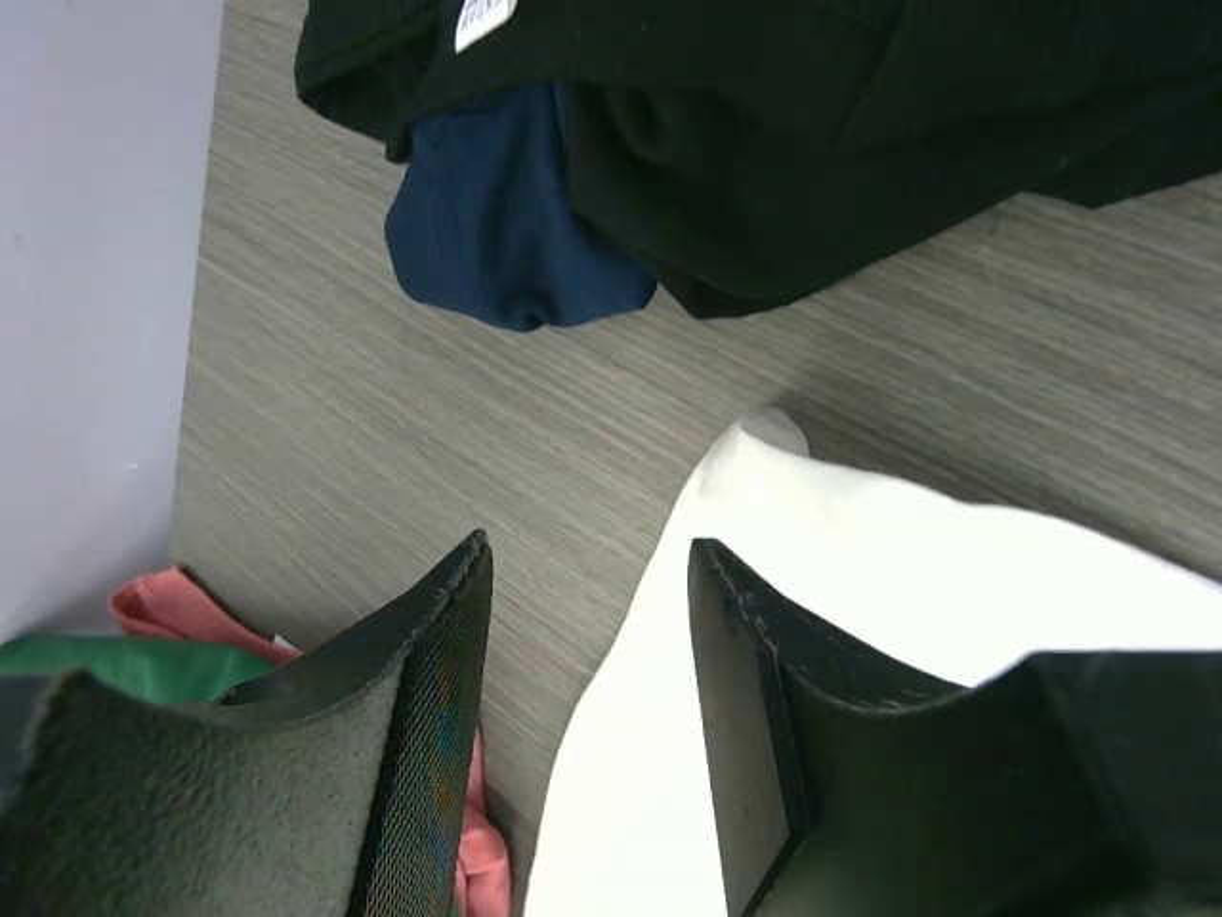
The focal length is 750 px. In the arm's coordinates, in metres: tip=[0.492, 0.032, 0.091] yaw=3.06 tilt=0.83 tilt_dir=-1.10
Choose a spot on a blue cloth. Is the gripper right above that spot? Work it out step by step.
Blue cloth: at (489, 247)
Spot straight below the gripper: (721, 485)
Offset right in the picture ≈ -0.047 m
Offset up in the picture ≈ 0.063 m
Picture right, in the arm's axes = (cos(yaw), sin(yaw)) = (cos(3.06), sin(3.06)) = (-0.997, 0.082)
Picture up, in the arm's axes = (-sin(yaw), cos(yaw)) = (-0.082, -0.997)
Move = offset right × picture right + offset up × picture up = -0.047 × (-0.997, 0.082) + 0.063 × (-0.082, -0.997) = (0.042, -0.067) m
New position = tip + move = (0.492, 0.032) + (0.042, -0.067) = (0.534, -0.035) m
Distance to move = √(0.042² + (-0.067)²) = 0.079 m
Lined up (within 0.02 m)? 0.079 ≥ 0.02, so no
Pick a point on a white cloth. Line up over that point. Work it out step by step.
White cloth: at (957, 587)
Spot straight below the gripper: (721, 485)
Offset right in the picture ≈ 0.063 m
Offset up in the picture ≈ -0.018 m
Picture right, in the arm's axes = (cos(yaw), sin(yaw)) = (cos(3.06), sin(3.06)) = (-0.997, 0.082)
Picture up, in the arm's axes = (-sin(yaw), cos(yaw)) = (-0.082, -0.997)
Move = offset right × picture right + offset up × picture up = 0.063 × (-0.997, 0.082) + (-0.018) × (-0.082, -0.997) = (-0.061, 0.023) m
New position = tip + move = (0.492, 0.032) + (-0.061, 0.023) = (0.431, 0.055) m
Distance to move = √((-0.061)² + 0.023²) = 0.065 m
Already lined up (within 0.02 m)? 0.065 ≥ 0.02, so no
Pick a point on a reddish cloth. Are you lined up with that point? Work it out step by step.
Reddish cloth: at (163, 602)
Spot straight below the gripper: (721, 485)
Offset right in the picture ≈ -0.298 m
Offset up in the picture ≈ -0.097 m
Picture right, in the arm's axes = (cos(yaw), sin(yaw)) = (cos(3.06), sin(3.06)) = (-0.997, 0.082)
Picture up, in the arm's axes = (-sin(yaw), cos(yaw)) = (-0.082, -0.997)
Move = offset right × picture right + offset up × picture up = -0.298 × (-0.997, 0.082) + (-0.097) × (-0.082, -0.997) = (0.305, 0.072) m
New position = tip + move = (0.492, 0.032) + (0.305, 0.072) = (0.797, 0.104) m
Distance to move = √(0.305² + 0.072²) = 0.313 m
Lined up (within 0.02 m)? 0.313 ≥ 0.02, so no
